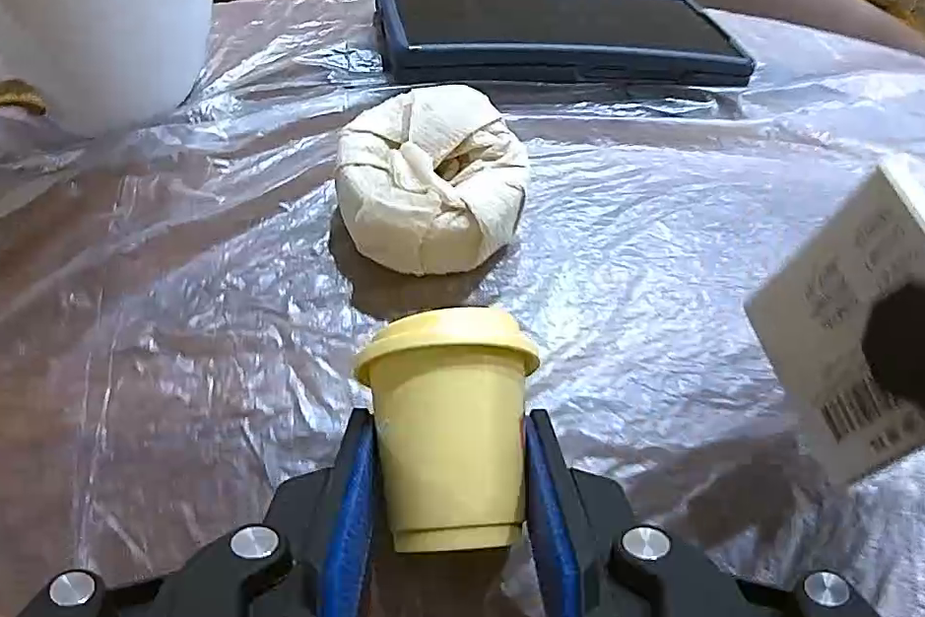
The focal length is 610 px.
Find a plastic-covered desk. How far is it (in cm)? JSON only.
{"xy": [59, 335], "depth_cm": 13.6}
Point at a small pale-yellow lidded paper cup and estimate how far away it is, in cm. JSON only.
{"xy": [448, 434], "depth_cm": 9.9}
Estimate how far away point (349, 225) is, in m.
0.156
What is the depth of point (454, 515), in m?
0.096
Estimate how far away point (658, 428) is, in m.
0.141
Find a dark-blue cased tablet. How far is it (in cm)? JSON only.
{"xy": [552, 30], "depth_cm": 21.5}
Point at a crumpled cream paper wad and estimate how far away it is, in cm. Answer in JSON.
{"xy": [433, 192], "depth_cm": 14.8}
